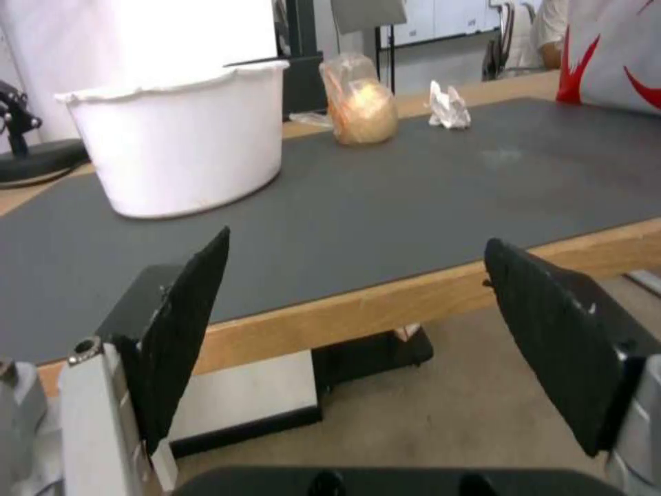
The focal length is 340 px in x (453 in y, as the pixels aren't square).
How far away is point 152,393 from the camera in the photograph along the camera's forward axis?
0.263 feet

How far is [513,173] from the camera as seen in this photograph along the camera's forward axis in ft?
1.032

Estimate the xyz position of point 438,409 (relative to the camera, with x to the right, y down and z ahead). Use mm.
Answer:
(370, 405, 1131)

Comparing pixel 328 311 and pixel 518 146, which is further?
pixel 518 146

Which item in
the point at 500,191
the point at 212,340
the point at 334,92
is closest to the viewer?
the point at 212,340

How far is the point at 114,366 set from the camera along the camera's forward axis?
0.230 feet

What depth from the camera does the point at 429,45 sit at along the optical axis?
319.2cm

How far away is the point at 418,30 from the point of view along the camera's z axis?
299.1 centimetres

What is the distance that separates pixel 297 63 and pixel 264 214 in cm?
45.1

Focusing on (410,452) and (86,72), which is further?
(410,452)

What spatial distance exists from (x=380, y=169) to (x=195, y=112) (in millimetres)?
191

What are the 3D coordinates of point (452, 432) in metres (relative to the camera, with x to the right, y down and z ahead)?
(0.392, 0.436, 1.063)

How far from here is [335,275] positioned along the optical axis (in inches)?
8.43

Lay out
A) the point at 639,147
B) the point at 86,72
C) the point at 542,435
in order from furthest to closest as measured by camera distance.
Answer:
the point at 542,435 → the point at 86,72 → the point at 639,147

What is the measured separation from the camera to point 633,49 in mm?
396

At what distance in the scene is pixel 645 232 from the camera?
0.706 ft

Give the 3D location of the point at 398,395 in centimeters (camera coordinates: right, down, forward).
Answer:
(24.4, 38.9, 119.0)

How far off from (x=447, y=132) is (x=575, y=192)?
0.701 ft

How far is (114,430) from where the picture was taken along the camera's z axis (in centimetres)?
6.0

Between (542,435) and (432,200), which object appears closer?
(432,200)

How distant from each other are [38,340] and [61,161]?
49.4 cm

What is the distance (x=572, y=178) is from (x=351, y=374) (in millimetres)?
1042

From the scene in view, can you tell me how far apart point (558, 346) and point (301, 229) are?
20.4 cm
